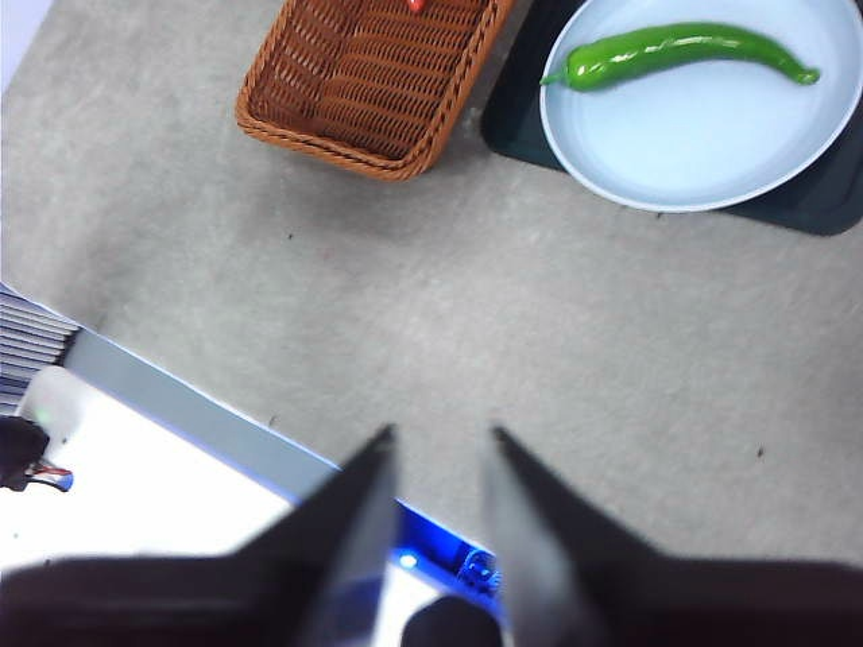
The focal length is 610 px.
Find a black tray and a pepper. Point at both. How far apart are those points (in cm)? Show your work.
Black tray: at (819, 202), depth ~ 37.8 cm
Pepper: at (622, 57), depth ~ 41.5 cm
Difference across the image ~ 15.3 cm
Depth difference = 41.5 - 37.8 = 3.7 cm
Total distance = sqrt(difference across the image**2 + depth difference**2) = sqrt(15.3**2 + 3.7**2) = 15.7 cm
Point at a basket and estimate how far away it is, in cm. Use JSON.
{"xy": [358, 84], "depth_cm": 52.4}
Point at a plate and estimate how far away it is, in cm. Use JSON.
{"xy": [705, 135], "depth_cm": 41.2}
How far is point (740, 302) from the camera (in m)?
0.39
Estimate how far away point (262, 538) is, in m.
0.08
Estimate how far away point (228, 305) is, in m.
0.53
